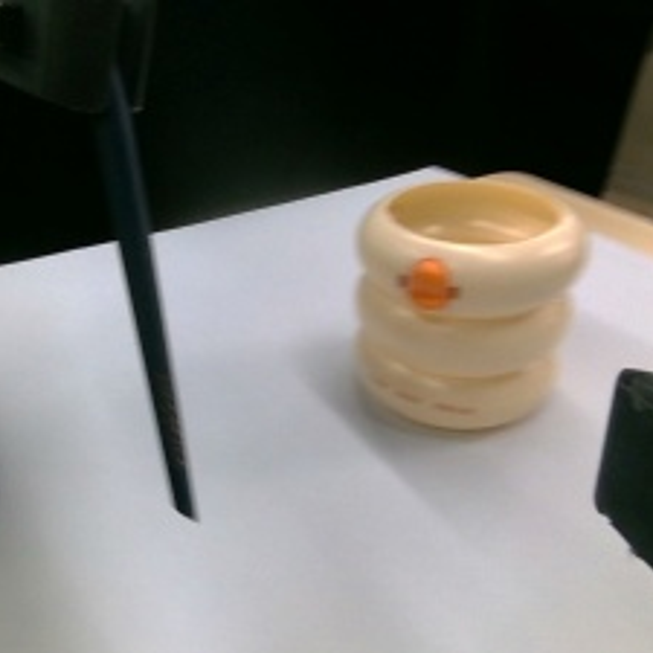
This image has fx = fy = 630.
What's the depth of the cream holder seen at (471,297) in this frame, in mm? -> 264 millimeters
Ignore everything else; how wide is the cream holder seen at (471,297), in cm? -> 9.5 centimeters
